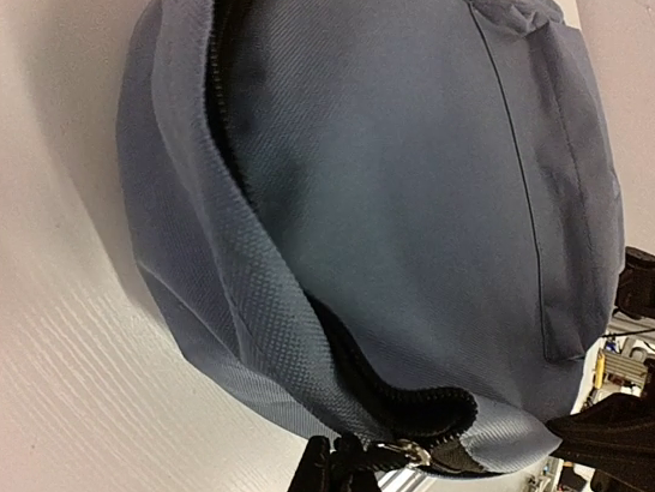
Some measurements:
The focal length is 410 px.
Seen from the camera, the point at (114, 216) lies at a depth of 0.170 meters.
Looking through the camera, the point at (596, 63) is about 0.506 meters away.
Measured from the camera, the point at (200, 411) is 0.215 meters away.
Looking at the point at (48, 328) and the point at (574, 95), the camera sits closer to the point at (48, 328).
